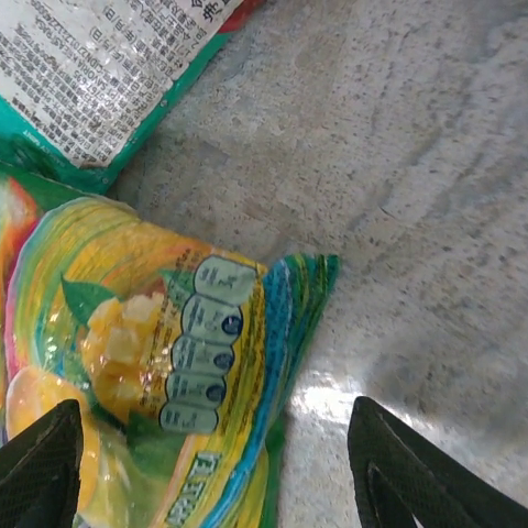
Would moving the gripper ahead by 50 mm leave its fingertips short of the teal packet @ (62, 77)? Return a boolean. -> false
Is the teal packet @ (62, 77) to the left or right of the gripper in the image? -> left
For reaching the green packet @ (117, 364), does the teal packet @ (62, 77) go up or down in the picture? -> down
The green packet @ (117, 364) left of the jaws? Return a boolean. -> true
